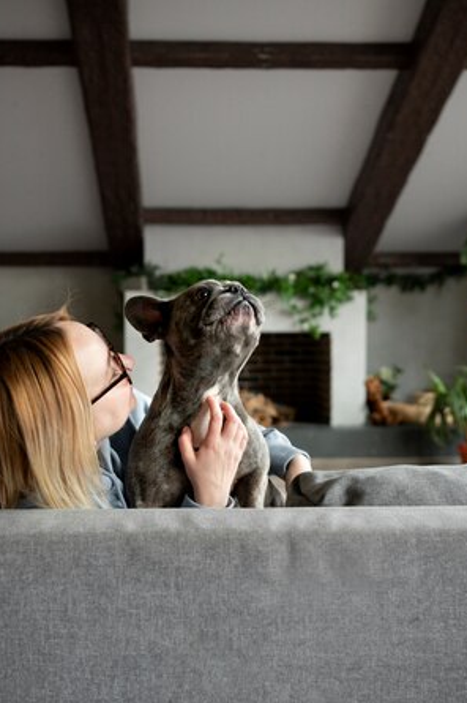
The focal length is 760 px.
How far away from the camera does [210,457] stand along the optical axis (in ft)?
3.90

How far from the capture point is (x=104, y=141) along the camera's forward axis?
17.3 feet

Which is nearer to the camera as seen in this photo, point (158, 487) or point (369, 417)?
point (158, 487)

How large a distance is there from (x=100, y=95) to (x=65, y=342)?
4.14 m

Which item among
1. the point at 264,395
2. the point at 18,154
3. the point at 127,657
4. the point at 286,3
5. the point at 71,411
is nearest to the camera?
the point at 127,657

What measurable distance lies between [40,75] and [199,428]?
4412 millimetres

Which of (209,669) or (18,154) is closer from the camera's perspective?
(209,669)

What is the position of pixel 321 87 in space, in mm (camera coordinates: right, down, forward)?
(584, -1759, 5226)

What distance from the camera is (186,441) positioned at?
1210mm

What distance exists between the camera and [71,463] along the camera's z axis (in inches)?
41.1

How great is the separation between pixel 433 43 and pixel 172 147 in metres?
2.01

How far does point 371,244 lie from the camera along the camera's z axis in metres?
6.57

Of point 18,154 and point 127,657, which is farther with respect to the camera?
point 18,154

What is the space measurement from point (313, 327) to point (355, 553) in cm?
558

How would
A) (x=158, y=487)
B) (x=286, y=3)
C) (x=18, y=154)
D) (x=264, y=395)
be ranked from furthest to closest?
1. (x=264, y=395)
2. (x=18, y=154)
3. (x=286, y=3)
4. (x=158, y=487)

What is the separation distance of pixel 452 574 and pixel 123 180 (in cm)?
525

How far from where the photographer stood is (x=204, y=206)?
6.41 m

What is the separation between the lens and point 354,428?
628cm

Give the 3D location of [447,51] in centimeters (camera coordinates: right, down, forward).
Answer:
(125, -175, 459)

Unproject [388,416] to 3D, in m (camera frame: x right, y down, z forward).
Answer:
(1.31, 0.55, 6.46)

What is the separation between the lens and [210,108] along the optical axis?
5363 mm

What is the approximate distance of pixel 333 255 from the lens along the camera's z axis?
6.60 meters

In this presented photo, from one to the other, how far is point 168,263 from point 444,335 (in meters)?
2.81
